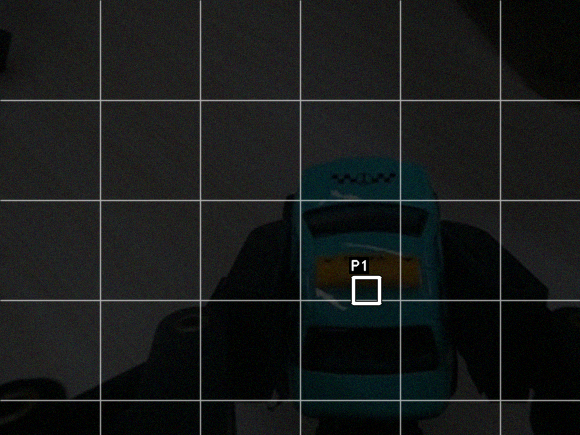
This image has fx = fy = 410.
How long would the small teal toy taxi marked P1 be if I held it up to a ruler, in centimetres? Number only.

5.7

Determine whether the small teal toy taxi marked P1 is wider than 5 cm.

no

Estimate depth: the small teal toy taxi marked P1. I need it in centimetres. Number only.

8.1

